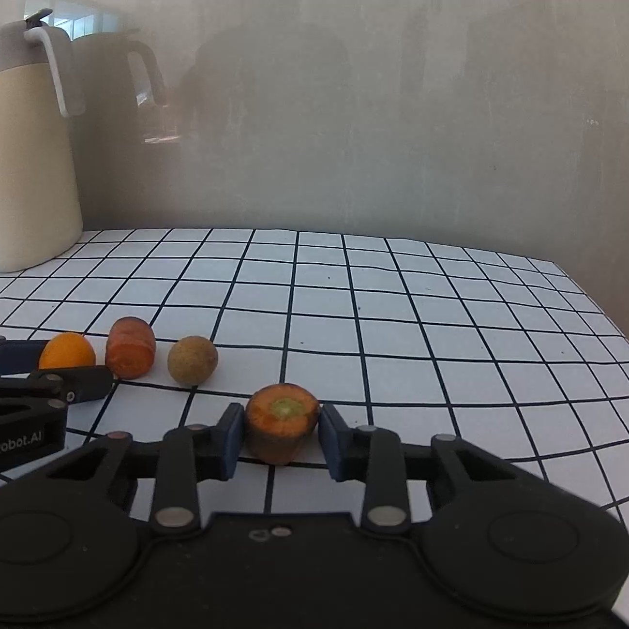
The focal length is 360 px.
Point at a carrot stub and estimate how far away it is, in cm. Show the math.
Pixel: (281, 422)
Edges: (248, 402), (304, 438)
Apparent span = √((304 − 248)² + (438 − 402)²) = 67 px
Real span ≈ 2.5 cm
Distance = focal length × real span ÷ apparent span = 360 × 2.5 ÷ 67 = 13.4 cm
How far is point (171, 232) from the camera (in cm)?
38.1
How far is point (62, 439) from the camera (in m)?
0.114
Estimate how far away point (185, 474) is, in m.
0.071
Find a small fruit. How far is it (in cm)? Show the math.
Pixel: (193, 359)
Edges: (167, 361), (218, 361)
Apparent span = 218 − 167 = 51 px
Real span ≈ 2.8 cm
Distance = focal length × real span ÷ apparent span = 360 × 2.8 ÷ 51 = 19.8 cm
